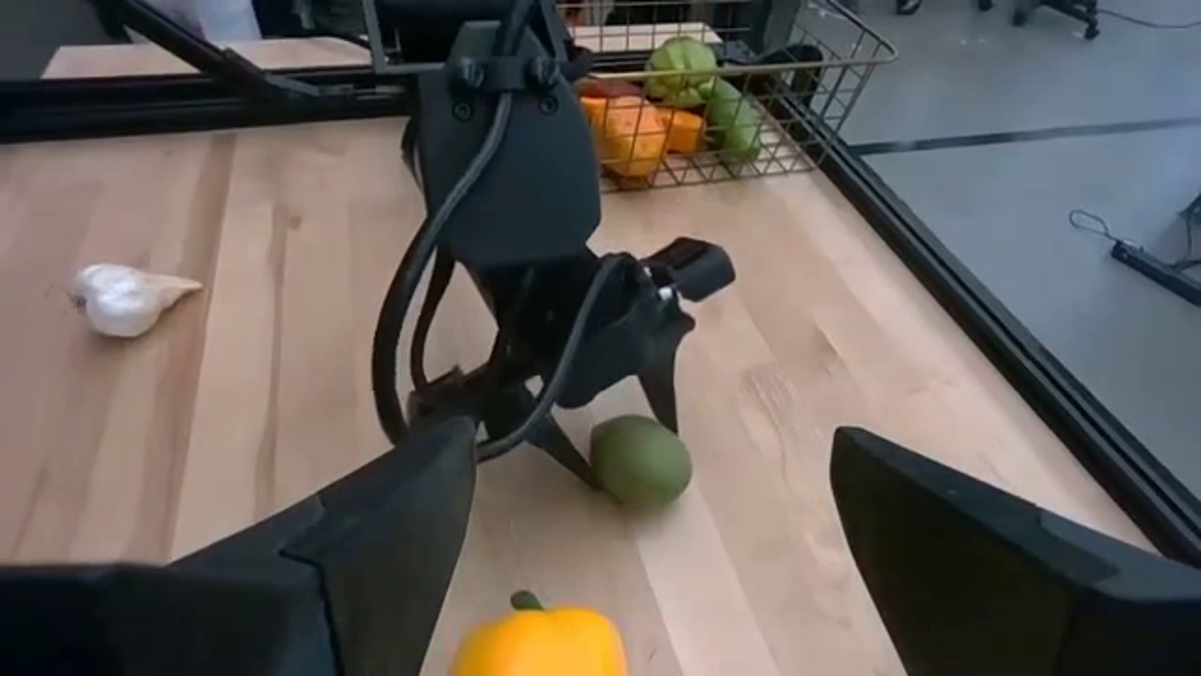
**Do you know how wide the round green fruit located at x=640, y=453 is, in inches? Return JSON.**
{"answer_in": 2}

**Pick the nearer of the yellow pepper located at x=560, y=641 and the garlic located at x=122, y=297. Return JSON.**
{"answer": "yellow pepper"}

